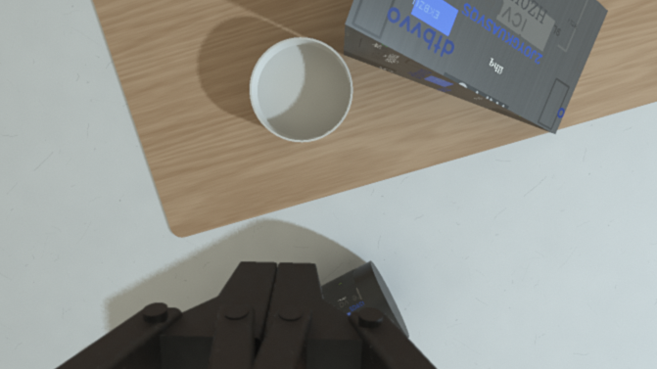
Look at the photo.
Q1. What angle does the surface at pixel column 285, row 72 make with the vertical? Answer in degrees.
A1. approx. 90 degrees

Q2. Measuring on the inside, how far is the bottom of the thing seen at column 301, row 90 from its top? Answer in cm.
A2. approx. 2.0 centimeters

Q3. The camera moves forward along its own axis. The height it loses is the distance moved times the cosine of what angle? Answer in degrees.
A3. approx. 9 degrees

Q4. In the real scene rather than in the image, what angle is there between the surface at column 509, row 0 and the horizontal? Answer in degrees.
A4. approx. 33 degrees

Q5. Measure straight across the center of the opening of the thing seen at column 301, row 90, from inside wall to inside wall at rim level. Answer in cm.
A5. approx. 7.2 centimeters

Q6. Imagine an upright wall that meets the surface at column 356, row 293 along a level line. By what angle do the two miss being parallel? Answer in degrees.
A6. approx. 43 degrees

